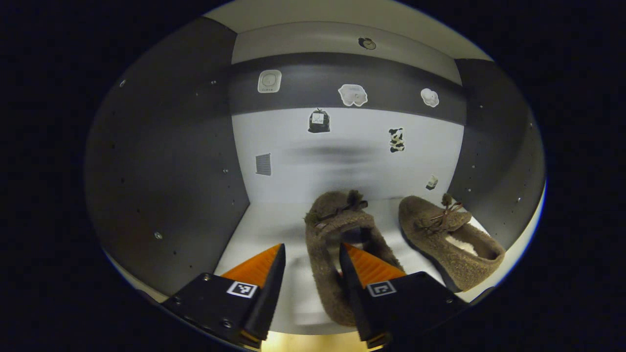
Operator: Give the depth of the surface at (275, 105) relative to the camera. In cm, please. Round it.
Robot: Looks like 20 cm.
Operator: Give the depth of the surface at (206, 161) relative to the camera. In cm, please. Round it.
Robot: Looks like 16 cm.
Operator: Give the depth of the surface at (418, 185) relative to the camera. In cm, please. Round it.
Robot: Looks like 29 cm.
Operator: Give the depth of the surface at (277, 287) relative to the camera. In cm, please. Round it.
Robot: Looks like 8 cm.
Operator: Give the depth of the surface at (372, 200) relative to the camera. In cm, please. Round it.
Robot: Looks like 30 cm.
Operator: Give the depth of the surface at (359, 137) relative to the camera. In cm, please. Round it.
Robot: Looks like 24 cm.
